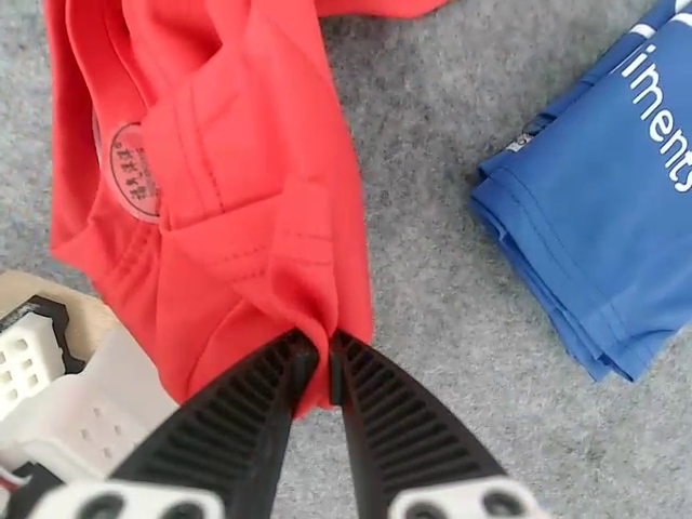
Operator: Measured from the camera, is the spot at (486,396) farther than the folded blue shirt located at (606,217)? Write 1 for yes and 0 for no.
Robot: 1
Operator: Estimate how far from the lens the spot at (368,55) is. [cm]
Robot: Around 20.5 centimeters.
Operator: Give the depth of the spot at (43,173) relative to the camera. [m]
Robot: Close to 0.197 meters.
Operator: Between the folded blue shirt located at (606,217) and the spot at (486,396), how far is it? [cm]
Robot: My estimate is 11.5 centimeters.
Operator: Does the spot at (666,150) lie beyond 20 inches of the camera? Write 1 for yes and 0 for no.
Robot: 0
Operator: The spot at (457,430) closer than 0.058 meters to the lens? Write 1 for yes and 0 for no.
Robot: 0
